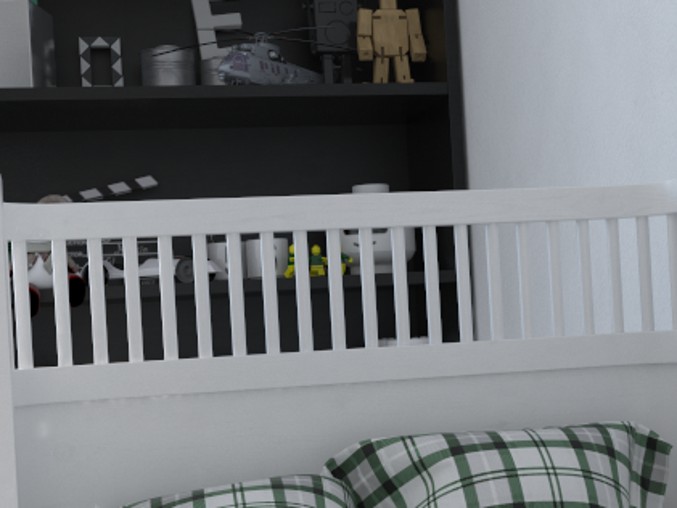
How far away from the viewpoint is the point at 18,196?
251 cm

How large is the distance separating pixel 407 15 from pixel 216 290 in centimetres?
59

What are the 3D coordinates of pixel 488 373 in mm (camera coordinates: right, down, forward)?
(143, 115, 1355)

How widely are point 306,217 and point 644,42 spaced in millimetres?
452

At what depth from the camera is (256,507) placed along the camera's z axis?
1.17 meters

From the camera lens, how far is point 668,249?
4.86 ft

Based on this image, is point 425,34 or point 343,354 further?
point 425,34

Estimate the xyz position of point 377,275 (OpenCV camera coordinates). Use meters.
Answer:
(0.06, 0.03, 2.26)

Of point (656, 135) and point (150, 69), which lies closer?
point (656, 135)

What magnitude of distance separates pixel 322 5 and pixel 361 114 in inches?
7.7

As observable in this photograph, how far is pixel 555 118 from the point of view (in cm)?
184

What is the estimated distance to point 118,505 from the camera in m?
1.30

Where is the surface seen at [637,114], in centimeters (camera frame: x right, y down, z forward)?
(33, -15, 156)

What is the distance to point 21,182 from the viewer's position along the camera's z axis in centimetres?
251

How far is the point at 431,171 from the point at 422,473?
1253 millimetres

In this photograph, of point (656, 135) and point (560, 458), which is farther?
point (656, 135)

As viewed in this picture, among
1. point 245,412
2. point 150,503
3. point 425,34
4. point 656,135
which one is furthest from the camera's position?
point 425,34

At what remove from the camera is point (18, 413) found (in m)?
1.27

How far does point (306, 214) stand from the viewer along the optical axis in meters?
1.34

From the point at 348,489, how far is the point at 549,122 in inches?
30.1

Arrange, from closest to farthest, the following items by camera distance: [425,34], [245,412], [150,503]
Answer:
[150,503], [245,412], [425,34]

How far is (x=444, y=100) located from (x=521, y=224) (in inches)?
38.4

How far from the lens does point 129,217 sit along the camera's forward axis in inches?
51.6
